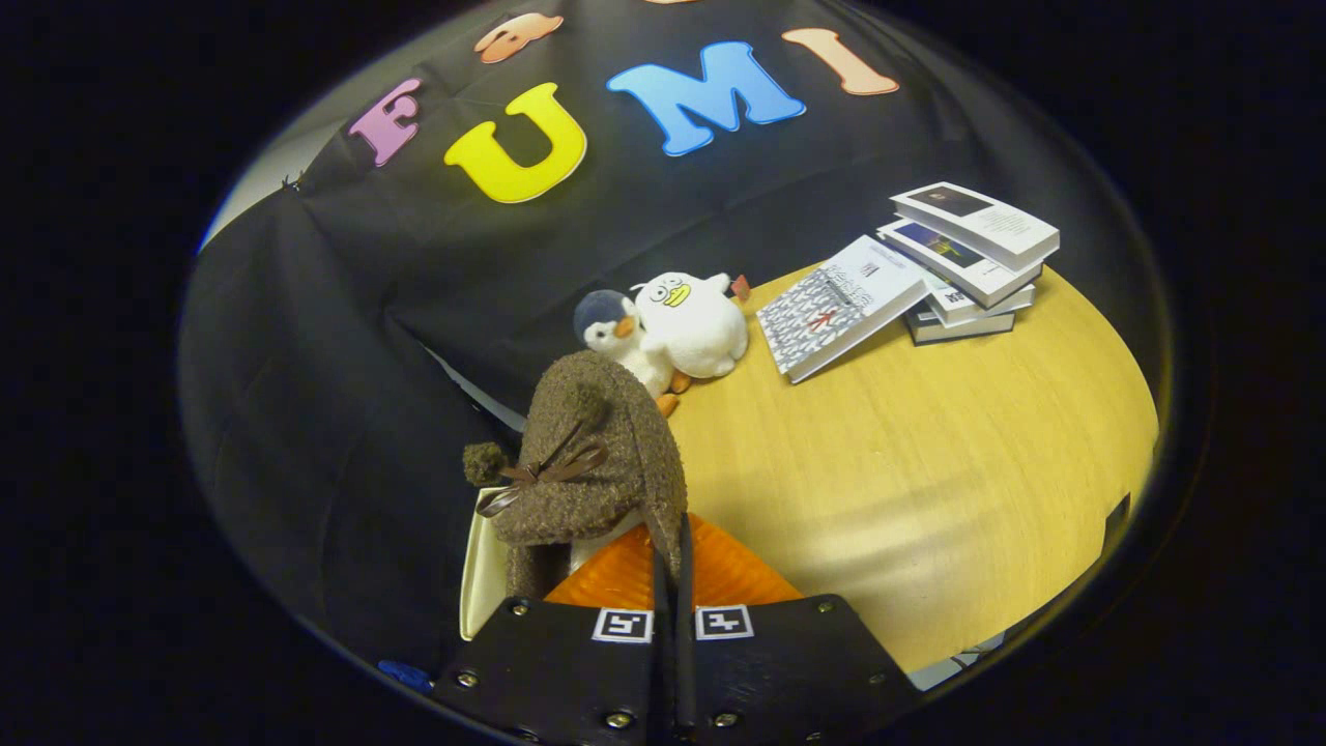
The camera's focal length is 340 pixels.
In the image, the book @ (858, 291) is, relative to the penguin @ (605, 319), on the right.
The displacement taking the white round bird @ (692, 319) to the book @ (858, 291), expressed in the camera's left/right, up/down and forward/back, is 231mm right, 38mm up and 90mm back.
